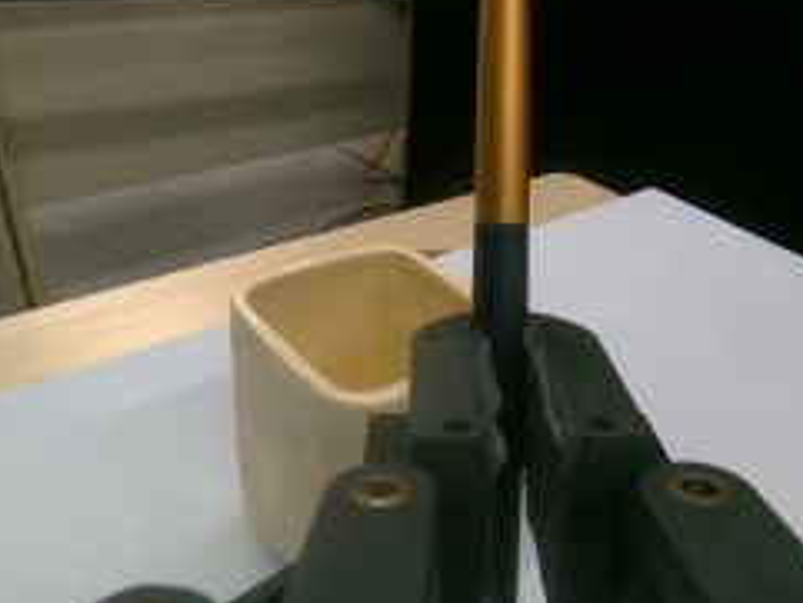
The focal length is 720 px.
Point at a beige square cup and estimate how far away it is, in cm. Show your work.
Pixel: (328, 318)
Opposite edges: (240, 459), (396, 247)
Size in the image = sqrt((396 - 240)^2 + (459 - 247)^2) = 263 px
Physical size: about 10.1 cm
Depth = focal length * physical size / size in the image = 720 * 10.1 / 263 = 27.7 cm
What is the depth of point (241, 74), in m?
1.513
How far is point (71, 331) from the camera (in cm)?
42.9
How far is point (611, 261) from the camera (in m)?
0.538
